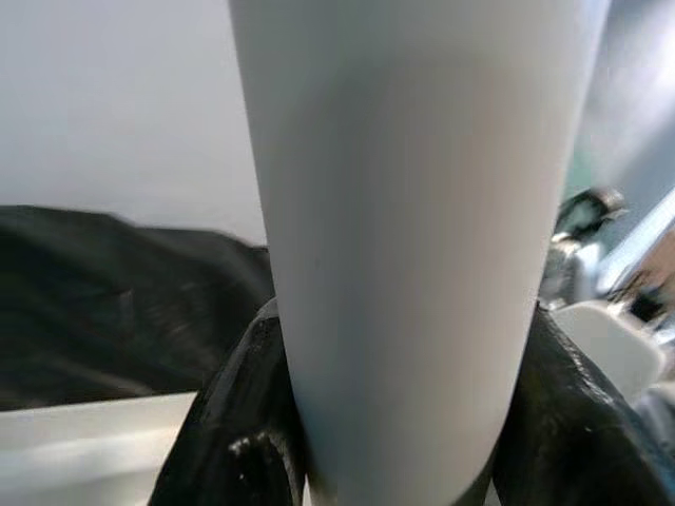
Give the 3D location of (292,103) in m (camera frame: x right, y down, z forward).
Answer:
(-0.006, -0.017, 0.049)

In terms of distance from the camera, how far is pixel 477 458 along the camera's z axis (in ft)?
0.20

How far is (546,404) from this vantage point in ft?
0.19

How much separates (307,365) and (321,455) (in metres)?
0.02

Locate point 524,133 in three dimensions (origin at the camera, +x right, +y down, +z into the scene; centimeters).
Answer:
(2.1, -1.3, 4.8)

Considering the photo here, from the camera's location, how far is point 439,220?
0.166ft

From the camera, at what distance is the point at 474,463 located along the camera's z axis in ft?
0.20

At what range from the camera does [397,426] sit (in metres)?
0.06

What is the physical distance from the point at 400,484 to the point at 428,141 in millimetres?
46

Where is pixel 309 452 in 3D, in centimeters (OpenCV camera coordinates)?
(-0.5, 3.1, 6.5)

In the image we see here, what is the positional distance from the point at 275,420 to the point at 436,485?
24 millimetres

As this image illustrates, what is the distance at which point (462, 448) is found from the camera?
58 millimetres

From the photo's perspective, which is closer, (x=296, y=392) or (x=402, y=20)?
(x=402, y=20)

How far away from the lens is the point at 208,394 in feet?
0.20

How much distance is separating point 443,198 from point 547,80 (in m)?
0.02

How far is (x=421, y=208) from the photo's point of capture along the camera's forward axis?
0.05 meters

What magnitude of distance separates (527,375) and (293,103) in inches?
1.90

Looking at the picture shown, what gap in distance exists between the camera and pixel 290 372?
62mm
